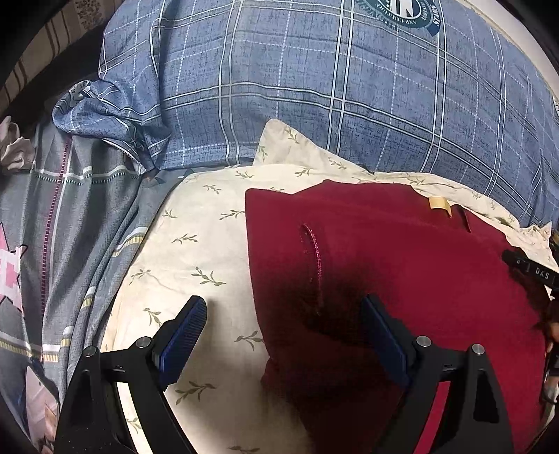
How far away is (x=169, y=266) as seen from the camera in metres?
0.145

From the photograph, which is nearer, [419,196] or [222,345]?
[222,345]

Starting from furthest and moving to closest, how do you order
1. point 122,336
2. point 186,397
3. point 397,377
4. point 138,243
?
point 138,243, point 122,336, point 186,397, point 397,377

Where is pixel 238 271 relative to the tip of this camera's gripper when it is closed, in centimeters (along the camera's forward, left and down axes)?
(1.3, 2.9, -1.2)

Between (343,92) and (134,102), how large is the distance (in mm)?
286

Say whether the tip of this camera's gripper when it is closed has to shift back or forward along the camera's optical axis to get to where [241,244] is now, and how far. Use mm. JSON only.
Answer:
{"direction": "forward", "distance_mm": 35}

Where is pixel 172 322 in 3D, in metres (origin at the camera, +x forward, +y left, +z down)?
(0.083, 0.050, 0.039)

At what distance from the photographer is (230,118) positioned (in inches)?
9.51

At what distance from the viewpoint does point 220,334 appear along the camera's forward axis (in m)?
0.117

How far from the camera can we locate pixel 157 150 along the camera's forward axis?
26.0 cm

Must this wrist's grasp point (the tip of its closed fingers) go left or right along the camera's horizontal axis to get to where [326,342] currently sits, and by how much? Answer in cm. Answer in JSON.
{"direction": "right", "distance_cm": 2.5}

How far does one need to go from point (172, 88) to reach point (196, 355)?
32.3 cm

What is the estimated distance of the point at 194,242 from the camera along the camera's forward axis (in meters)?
0.163

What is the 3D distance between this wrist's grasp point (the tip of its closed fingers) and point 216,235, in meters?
0.076

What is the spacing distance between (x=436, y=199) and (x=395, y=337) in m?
0.222

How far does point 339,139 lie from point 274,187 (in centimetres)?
11.1

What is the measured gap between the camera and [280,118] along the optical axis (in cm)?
23.7

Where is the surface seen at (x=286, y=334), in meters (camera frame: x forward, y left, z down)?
(0.113, -0.002, 0.055)

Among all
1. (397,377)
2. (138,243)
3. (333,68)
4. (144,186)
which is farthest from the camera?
(144,186)

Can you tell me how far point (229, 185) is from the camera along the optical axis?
222 millimetres

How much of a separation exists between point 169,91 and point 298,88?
183 millimetres

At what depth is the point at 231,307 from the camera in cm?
12.7

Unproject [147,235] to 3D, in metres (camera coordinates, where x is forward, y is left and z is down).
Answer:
(0.178, 0.129, -0.001)

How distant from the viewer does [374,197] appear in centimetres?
19.2

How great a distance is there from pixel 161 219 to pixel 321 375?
0.641 ft

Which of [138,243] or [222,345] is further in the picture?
[138,243]
